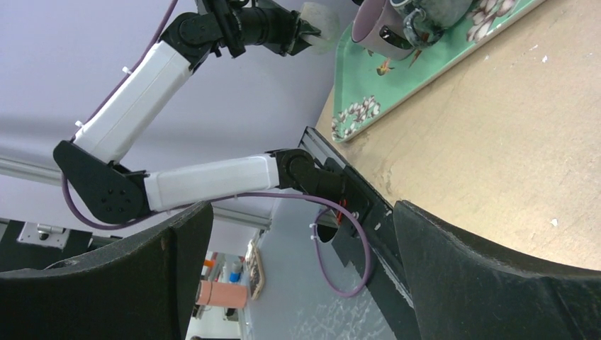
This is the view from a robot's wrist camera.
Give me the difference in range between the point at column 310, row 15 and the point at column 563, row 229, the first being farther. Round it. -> About 12 inches
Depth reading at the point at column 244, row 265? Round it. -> About 40 inches
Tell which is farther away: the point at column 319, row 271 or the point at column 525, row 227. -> The point at column 319, row 271
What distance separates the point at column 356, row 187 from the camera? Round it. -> About 21 inches
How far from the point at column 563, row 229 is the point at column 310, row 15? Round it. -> About 20 inches
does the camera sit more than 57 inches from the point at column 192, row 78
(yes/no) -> No
